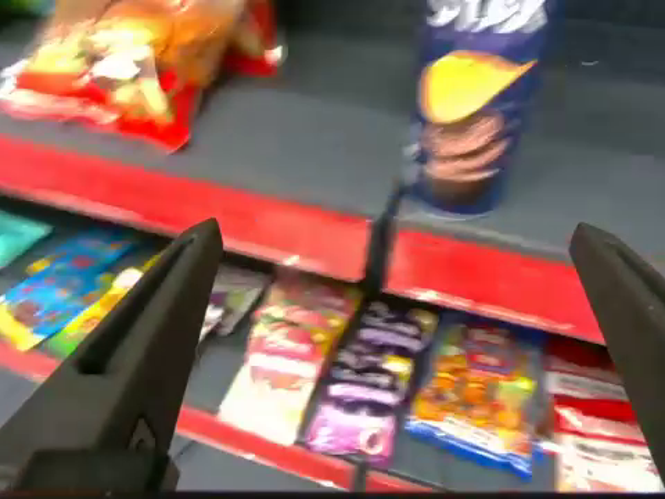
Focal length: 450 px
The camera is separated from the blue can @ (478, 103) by 229mm.
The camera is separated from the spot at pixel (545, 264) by 254mm.
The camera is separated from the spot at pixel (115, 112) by 364mm.
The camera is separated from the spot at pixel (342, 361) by 658mm.
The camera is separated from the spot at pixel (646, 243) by 262mm.
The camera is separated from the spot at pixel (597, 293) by 109mm.
